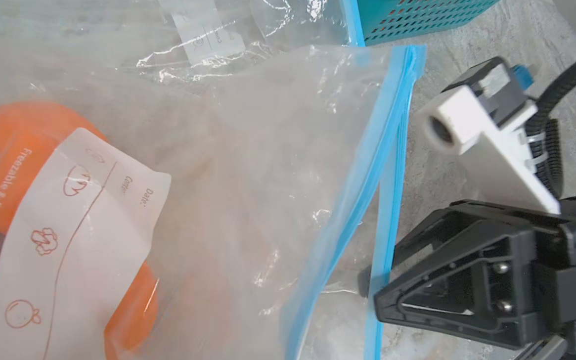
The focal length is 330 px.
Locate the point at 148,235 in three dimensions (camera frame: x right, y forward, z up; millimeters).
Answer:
(-73, 174, -28)

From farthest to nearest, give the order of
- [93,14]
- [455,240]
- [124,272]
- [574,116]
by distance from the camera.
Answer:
[574,116]
[93,14]
[455,240]
[124,272]

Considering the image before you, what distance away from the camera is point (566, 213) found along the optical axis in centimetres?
17.6

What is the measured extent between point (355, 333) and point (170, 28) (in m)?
0.29

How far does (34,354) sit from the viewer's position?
0.14 m

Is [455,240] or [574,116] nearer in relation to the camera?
[455,240]

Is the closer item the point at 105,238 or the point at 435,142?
the point at 105,238

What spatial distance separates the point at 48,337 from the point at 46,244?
37 millimetres

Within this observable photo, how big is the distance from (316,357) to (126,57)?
0.27 metres

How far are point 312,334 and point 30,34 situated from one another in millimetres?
310

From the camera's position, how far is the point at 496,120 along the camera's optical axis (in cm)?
16.8

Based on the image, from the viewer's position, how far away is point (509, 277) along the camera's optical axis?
16.9cm

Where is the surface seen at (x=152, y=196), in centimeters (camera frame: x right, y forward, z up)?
(-7.4, 18.4, -0.9)

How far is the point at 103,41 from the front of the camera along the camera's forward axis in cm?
28.5

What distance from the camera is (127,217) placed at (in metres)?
0.17

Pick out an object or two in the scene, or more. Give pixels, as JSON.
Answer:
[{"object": "bag", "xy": [221, 180]}]

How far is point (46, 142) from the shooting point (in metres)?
0.17

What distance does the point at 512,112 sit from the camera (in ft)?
0.55
